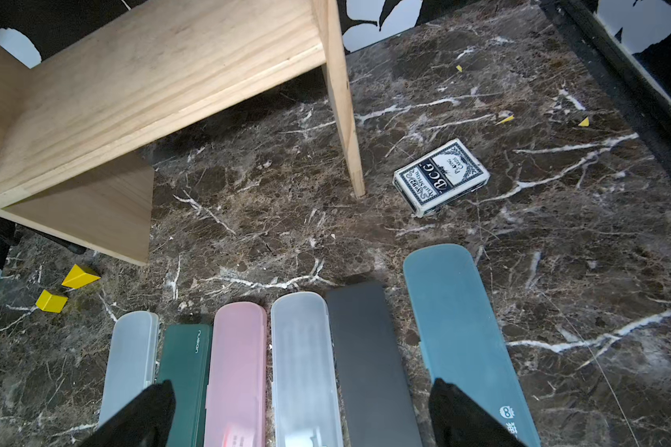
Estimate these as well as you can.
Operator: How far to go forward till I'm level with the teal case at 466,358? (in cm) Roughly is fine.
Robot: 13cm
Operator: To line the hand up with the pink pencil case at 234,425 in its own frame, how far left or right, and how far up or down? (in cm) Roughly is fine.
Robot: left: 8cm, then down: 24cm
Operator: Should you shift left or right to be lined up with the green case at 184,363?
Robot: left
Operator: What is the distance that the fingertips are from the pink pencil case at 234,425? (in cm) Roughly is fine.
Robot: 28cm
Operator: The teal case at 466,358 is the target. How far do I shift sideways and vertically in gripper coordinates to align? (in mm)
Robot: right: 170mm, then down: 131mm
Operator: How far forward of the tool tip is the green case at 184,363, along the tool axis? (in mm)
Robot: 189mm
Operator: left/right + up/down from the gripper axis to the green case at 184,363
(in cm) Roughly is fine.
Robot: left: 15cm, then down: 21cm
